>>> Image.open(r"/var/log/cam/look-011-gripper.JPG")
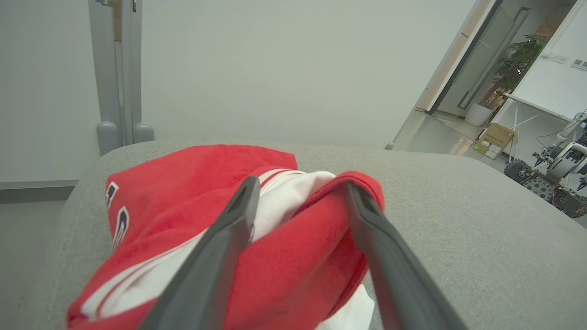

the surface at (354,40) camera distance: 0.64 m
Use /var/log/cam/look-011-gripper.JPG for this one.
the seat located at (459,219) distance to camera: 0.34 m
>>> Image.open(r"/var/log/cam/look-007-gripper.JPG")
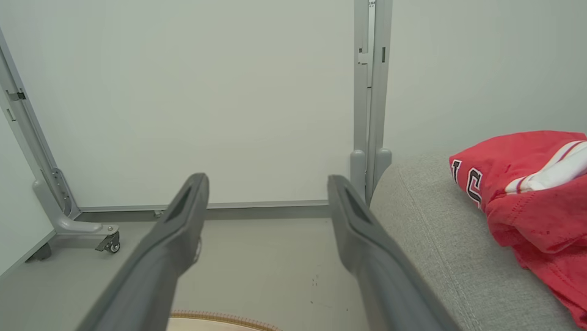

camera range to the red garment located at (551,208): 0.27 m
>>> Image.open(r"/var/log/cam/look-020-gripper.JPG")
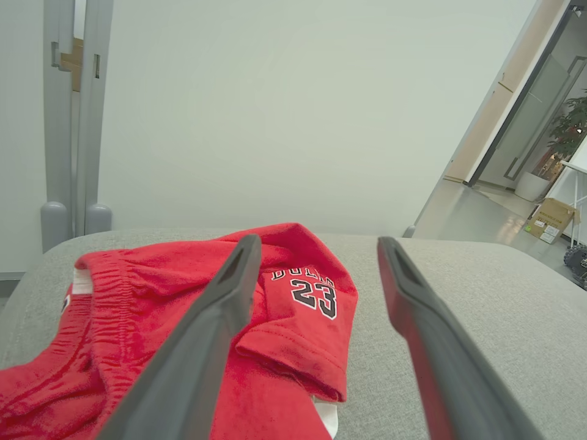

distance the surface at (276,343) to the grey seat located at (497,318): 0.41 m
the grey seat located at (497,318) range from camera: 0.42 m
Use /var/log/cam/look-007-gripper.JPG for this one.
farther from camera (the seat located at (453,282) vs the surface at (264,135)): The surface at (264,135)
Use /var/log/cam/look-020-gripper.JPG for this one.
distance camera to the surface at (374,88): 0.71 m
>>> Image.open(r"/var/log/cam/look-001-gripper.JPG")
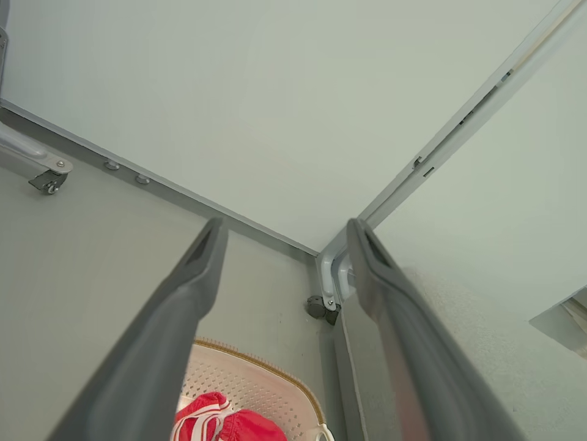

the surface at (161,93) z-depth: 0.66 m
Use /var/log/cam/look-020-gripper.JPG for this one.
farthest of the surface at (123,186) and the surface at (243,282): The surface at (123,186)
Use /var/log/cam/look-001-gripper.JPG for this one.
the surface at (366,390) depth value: 0.60 m
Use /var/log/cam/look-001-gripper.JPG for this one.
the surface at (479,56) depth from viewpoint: 0.67 m
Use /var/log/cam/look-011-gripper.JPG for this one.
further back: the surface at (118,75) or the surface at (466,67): The surface at (466,67)
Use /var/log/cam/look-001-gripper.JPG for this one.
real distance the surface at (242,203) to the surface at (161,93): 0.35 m
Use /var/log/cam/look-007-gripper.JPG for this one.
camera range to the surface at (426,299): 0.07 m
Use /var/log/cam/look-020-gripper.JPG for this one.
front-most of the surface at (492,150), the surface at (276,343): The surface at (276,343)
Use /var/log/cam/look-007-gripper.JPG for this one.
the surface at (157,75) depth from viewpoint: 0.77 m
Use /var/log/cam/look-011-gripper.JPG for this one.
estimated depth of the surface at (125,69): 0.45 m
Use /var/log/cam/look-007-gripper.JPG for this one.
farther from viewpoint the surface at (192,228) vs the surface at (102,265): The surface at (102,265)
